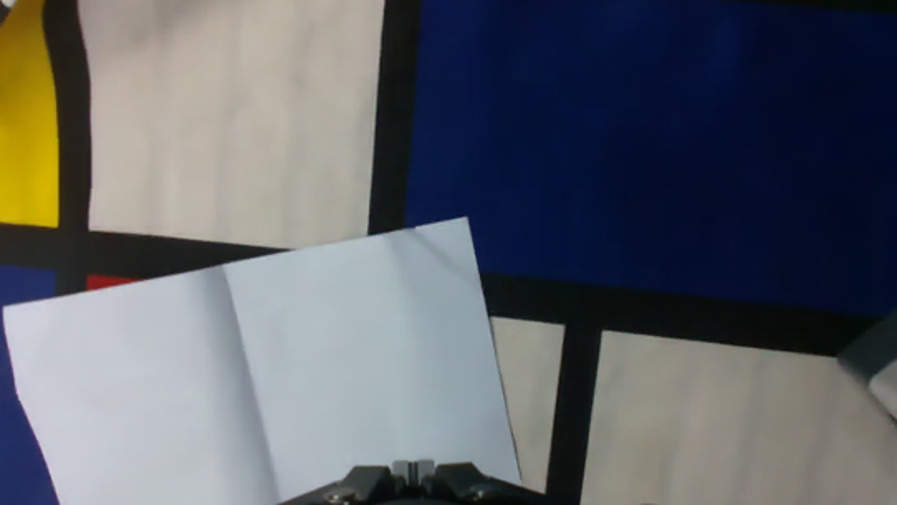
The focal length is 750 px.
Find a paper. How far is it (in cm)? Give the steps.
Location: (225, 381)
Endpoints: (41, 444), (494, 356)
Span in pixels = √((494 - 41)² + (444 - 356)²) = 461 px
True span ≈ 29.0 cm
Distance from the camera = focal length · true span / span in pixels = 750 · 29.0 / 461 = 47.2 cm
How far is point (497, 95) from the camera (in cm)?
40.7
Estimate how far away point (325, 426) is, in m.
0.452
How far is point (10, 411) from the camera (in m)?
0.470
